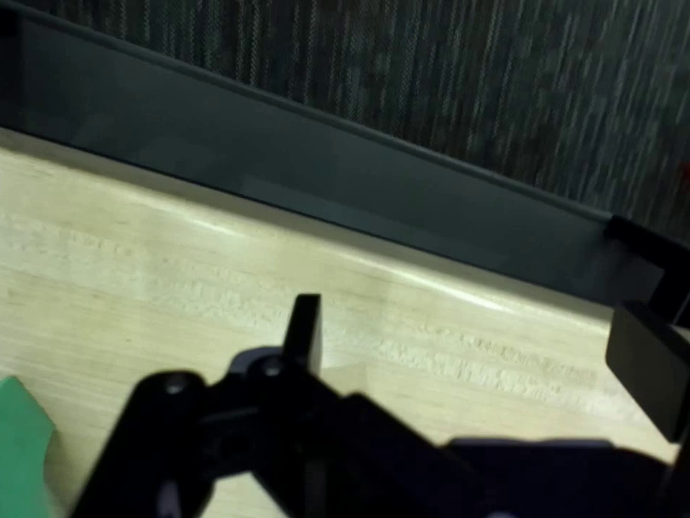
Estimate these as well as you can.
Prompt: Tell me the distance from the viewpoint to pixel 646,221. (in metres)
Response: 1.386 metres.

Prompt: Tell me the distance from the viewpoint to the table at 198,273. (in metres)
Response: 0.259 metres.

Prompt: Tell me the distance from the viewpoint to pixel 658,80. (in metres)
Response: 1.259 metres.

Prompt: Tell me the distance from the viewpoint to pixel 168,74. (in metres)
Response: 1.211 metres.

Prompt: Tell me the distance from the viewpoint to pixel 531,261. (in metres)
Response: 1.382 metres.

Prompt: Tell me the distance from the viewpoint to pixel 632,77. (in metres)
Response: 1.252 metres.

